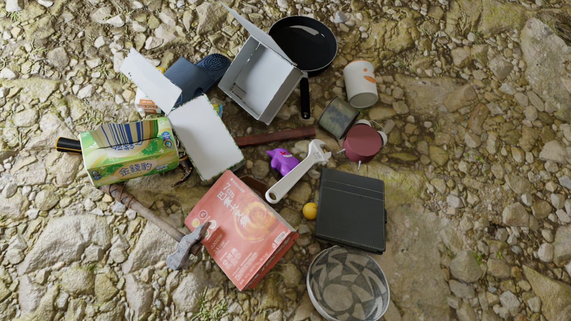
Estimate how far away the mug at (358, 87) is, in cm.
111.8
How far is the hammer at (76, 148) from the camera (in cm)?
97.3
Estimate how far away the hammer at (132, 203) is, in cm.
90.5
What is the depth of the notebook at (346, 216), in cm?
95.9
